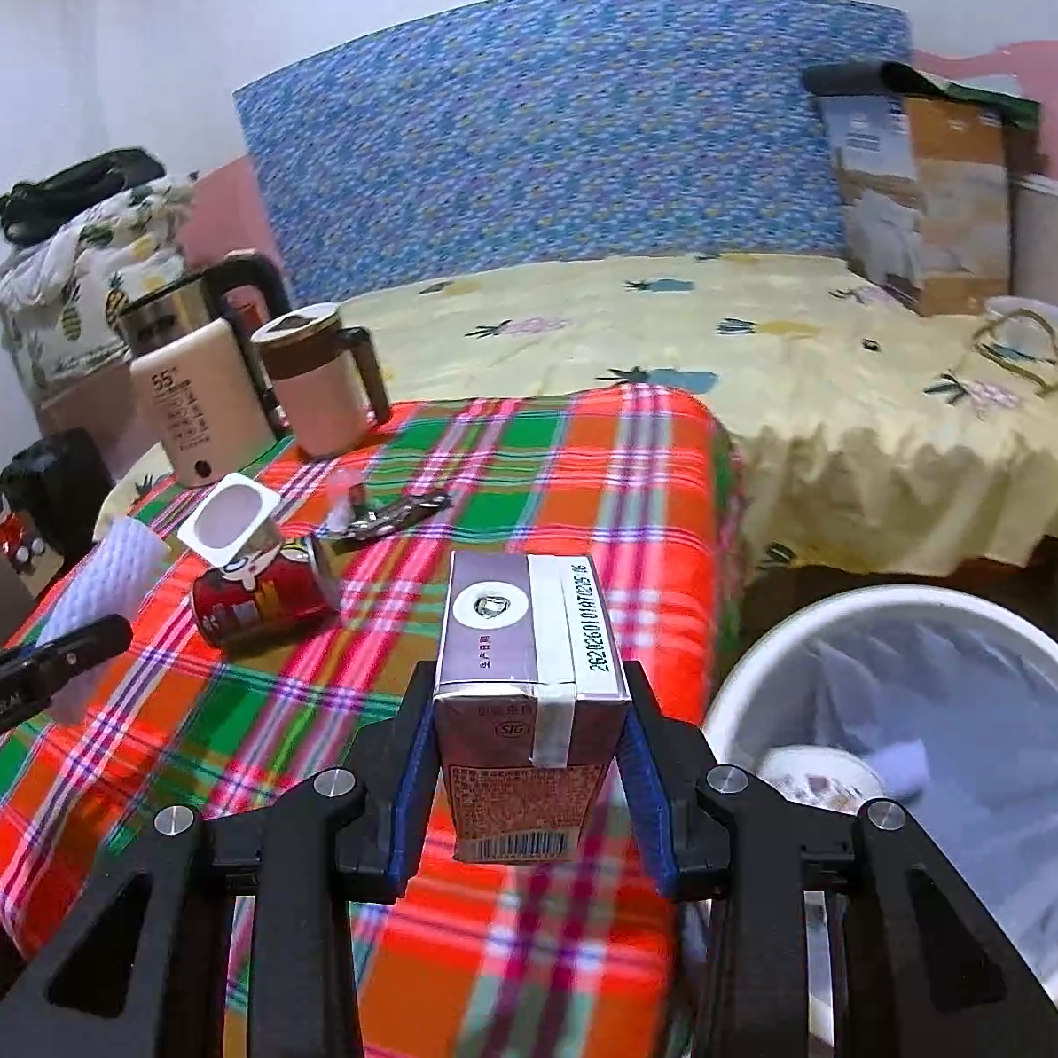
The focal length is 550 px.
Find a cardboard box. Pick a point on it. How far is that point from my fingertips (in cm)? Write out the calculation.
Where the fingertips would meet: pixel (524, 694), depth ≈ 12.9 cm
Cardboard box: pixel (533, 697), depth ≈ 9.6 cm
Forward = object depth - fingertip depth = 9.6 - 12.9 = -3.3 cm
Right of the fingertips ≈ 0.1 cm
Down from the fingertips ≈ -0.9 cm
Distance = sqrt(forward^2 + right^2 + down^2) = sqrt((-3.3)^2 + 0.1^2 + (-0.9)^2) = 3.4 cm
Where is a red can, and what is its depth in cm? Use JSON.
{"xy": [262, 592], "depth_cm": 28.6}
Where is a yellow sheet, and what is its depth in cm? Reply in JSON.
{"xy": [868, 473], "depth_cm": 52.7}
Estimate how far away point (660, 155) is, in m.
1.11
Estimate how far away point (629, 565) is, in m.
0.31
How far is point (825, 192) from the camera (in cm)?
106.1
